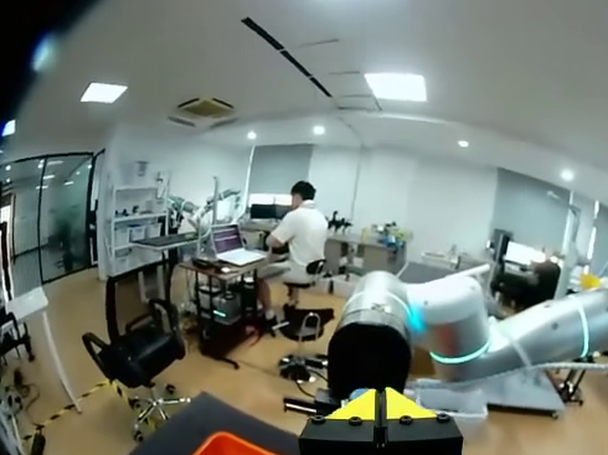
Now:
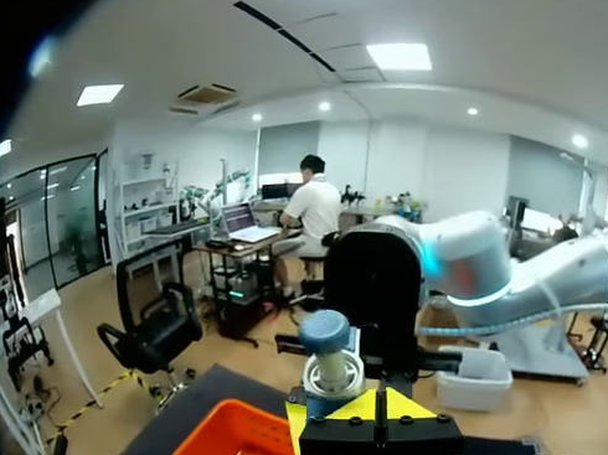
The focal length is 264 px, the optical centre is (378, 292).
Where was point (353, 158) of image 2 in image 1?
[342, 183]
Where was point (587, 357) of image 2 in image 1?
[564, 390]
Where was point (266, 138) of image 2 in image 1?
[259, 156]
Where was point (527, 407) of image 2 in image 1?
[502, 439]
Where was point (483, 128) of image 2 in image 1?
[472, 160]
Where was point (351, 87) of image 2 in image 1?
[346, 113]
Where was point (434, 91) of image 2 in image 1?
[427, 122]
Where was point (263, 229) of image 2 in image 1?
[250, 253]
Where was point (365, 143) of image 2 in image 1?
[355, 169]
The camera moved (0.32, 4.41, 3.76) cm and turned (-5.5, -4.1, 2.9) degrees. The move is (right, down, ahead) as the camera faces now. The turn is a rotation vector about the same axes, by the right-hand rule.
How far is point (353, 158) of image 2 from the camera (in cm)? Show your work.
In image 1: (342, 183)
Lens distortion: too large to triangulate
Estimated depth ~ 461.4 cm
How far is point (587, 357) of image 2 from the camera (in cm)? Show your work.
In image 1: (564, 390)
Lens distortion: too large to triangulate
Estimated depth ~ 179.5 cm
